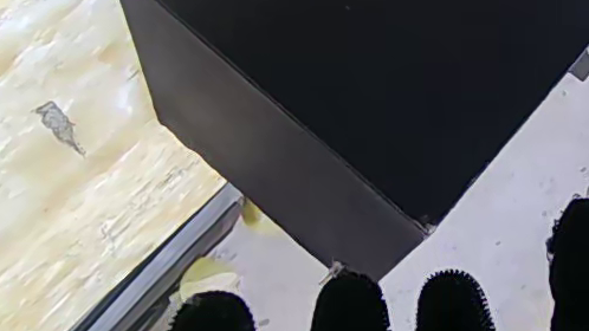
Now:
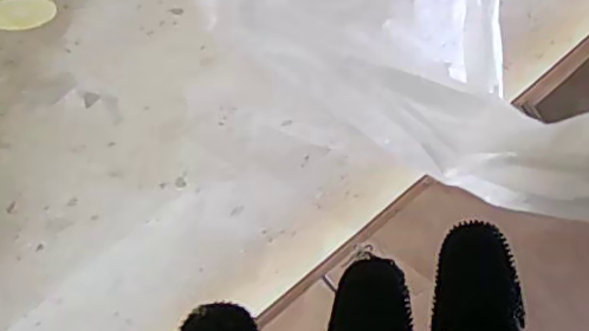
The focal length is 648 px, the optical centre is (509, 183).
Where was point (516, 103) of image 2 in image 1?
hidden
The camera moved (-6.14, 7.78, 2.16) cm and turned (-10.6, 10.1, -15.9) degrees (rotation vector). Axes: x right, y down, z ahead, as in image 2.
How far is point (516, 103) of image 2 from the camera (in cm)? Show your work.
In image 1: hidden, so can't triangulate
Depth ≈ 59.3 cm
